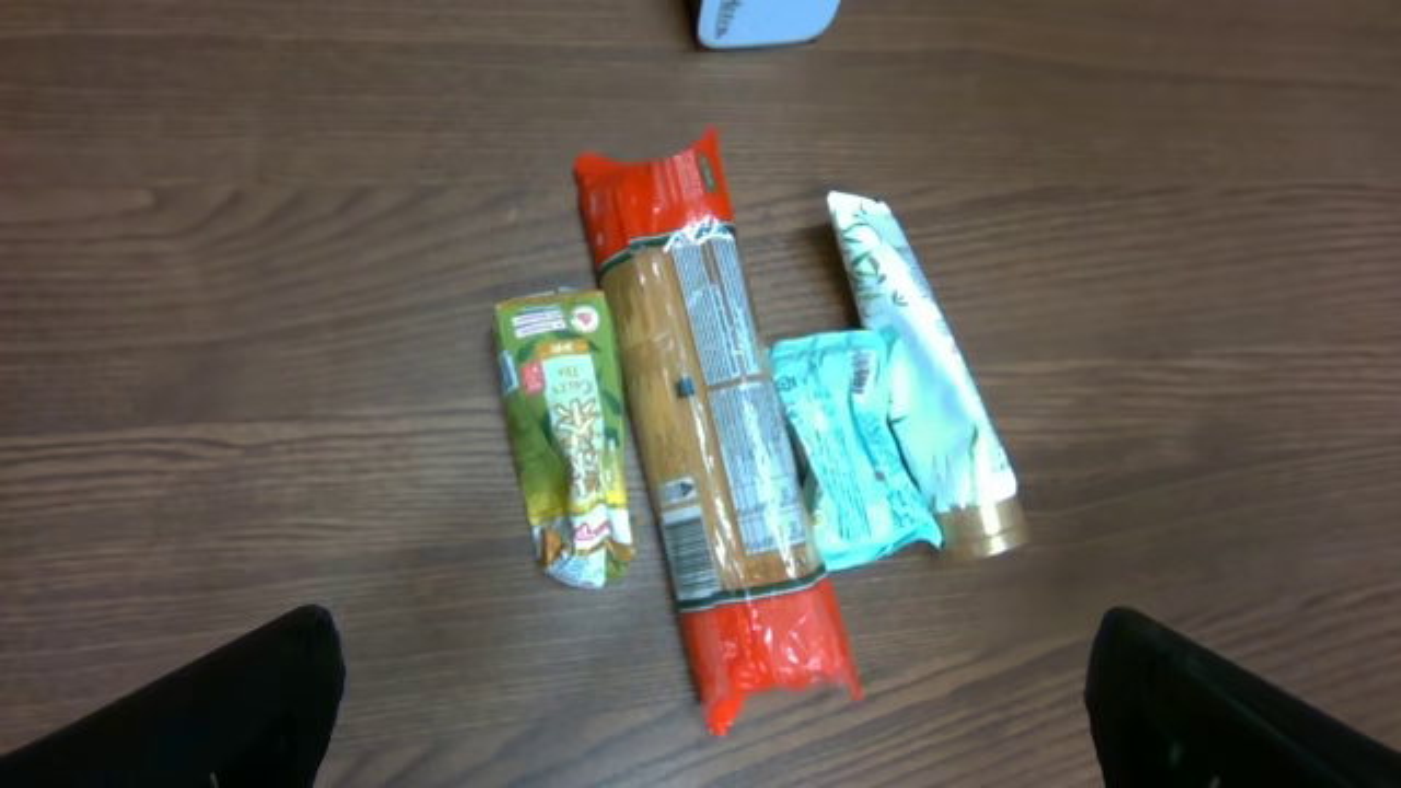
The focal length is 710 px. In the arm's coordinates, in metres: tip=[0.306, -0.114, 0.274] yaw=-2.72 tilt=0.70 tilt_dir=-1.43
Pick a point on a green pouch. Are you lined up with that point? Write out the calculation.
Green pouch: at (572, 441)
Going straight down, the gripper lands at: (580, 578)
Gap right in the image ≈ -0.008 m
Gap up in the image ≈ 0.061 m
Image right, in the arm's axes = (cos(yaw), sin(yaw)) = (cos(-2.72), sin(-2.72)) = (-0.912, -0.409)
Image up, in the arm's axes = (-sin(yaw), cos(yaw)) = (0.409, -0.912)
Move = gap right * image right + gap up * image up = -0.008 * (-0.912, -0.409) + 0.061 * (0.409, -0.912) = (0.032, -0.052) m
Target = tip + move = (0.306, -0.114) + (0.032, -0.052) = (0.338, -0.166) m
Distance to move = sqrt(0.032^2 + (-0.052)^2) = 0.061 m
Lined up (within 0.02 m)? 0.061 >= 0.02, so no
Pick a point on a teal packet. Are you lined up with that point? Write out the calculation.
Teal packet: at (852, 447)
Going straight down, the gripper lands at: (580, 578)
Gap right in the image ≈ 0.139 m
Gap up in the image ≈ 0.066 m
Image right, in the arm's axes = (cos(yaw), sin(yaw)) = (cos(-2.72), sin(-2.72)) = (-0.912, -0.409)
Image up, in the arm's axes = (-sin(yaw), cos(yaw)) = (0.409, -0.912)
Move = gap right * image right + gap up * image up = 0.139 * (-0.912, -0.409) + 0.066 * (0.409, -0.912) = (-0.100, -0.117) m
Target = tip + move = (0.306, -0.114) + (-0.100, -0.117) = (0.206, -0.231) m
Distance to move = sqrt((-0.100)^2 + (-0.117)^2) = 0.154 m
Lined up (within 0.02 m)? 0.154 >= 0.02, so no
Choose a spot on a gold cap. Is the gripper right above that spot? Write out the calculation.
Gold cap: at (986, 528)
Going straight down, the gripper lands at: (580, 578)
Gap right in the image ≈ 0.206 m
Gap up in the image ≈ 0.025 m
Image right, in the arm's axes = (cos(yaw), sin(yaw)) = (cos(-2.72), sin(-2.72)) = (-0.912, -0.409)
Image up, in the arm's axes = (-sin(yaw), cos(yaw)) = (0.409, -0.912)
Move = gap right * image right + gap up * image up = 0.206 * (-0.912, -0.409) + 0.025 * (0.409, -0.912) = (-0.178, -0.107) m
Target = tip + move = (0.306, -0.114) + (-0.178, -0.107) = (0.128, -0.221) m
Distance to move = sqrt((-0.178)^2 + (-0.107)^2) = 0.208 m
Lined up (within 0.02 m)? 0.208 >= 0.02, so no
